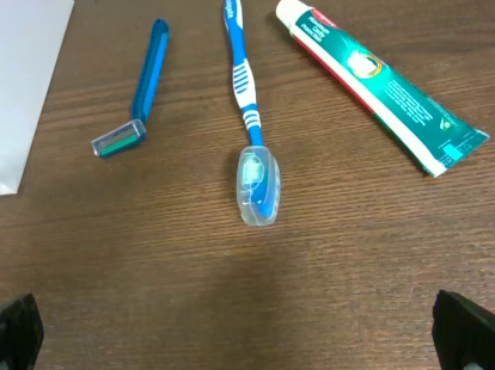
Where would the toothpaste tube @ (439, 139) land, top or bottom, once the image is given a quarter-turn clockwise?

Bottom

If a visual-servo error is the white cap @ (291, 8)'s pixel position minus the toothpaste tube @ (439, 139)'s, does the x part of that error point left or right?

Left

